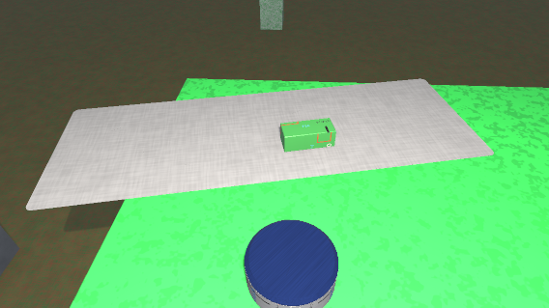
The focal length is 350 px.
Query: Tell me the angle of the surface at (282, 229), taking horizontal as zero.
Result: 0°
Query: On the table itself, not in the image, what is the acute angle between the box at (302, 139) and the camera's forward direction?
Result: 81°
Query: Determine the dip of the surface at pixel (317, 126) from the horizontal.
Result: 0°
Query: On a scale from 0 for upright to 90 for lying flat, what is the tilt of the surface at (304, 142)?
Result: 0°
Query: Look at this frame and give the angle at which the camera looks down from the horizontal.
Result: 43°
